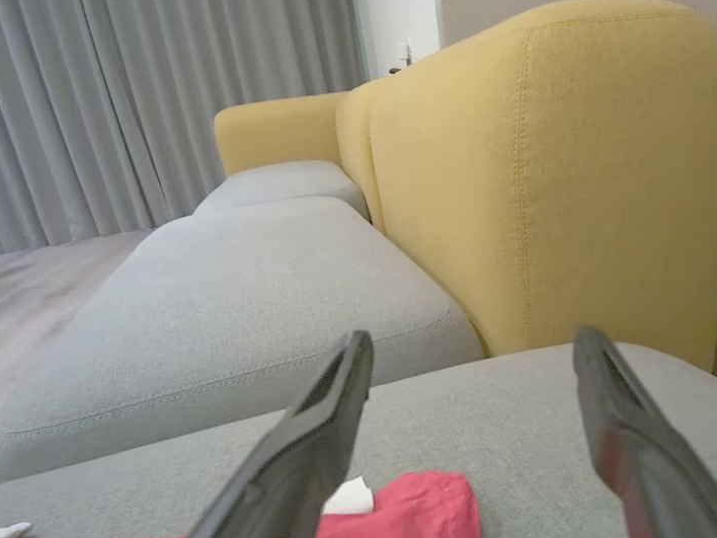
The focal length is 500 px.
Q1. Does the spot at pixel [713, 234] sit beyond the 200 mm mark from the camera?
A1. Yes.

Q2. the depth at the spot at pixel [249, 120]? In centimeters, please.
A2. 278.0 cm.

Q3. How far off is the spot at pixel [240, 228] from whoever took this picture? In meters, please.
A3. 1.155 m.

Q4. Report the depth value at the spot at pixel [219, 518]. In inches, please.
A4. 2.7 in.

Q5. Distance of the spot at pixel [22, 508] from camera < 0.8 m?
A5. Yes.

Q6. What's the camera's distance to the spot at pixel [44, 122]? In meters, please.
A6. 3.411 m.

